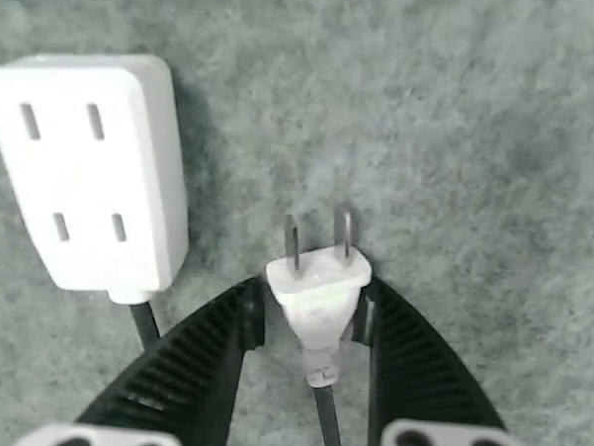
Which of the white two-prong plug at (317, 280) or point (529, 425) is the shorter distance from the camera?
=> the white two-prong plug at (317, 280)
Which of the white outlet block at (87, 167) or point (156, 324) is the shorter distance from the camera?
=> the white outlet block at (87, 167)
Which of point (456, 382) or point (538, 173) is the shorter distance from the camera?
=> point (456, 382)
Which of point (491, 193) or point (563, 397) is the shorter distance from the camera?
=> point (491, 193)
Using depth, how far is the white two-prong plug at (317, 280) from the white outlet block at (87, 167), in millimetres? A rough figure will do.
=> approximately 57 millimetres
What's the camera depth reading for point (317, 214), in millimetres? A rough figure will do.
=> approximately 118 millimetres
